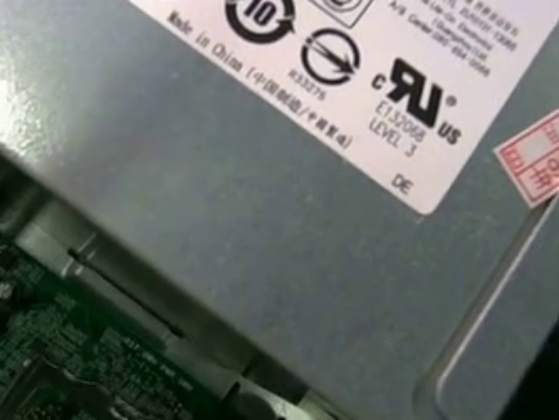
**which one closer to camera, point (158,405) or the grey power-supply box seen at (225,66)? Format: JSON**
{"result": "grey power-supply box seen at (225,66)"}

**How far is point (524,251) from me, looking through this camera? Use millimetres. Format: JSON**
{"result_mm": 67}

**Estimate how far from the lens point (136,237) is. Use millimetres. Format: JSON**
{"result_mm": 60}

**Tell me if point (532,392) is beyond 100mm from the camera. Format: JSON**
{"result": true}

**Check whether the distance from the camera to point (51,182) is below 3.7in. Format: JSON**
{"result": true}

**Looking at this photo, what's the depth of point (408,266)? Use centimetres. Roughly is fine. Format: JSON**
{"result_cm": 6}

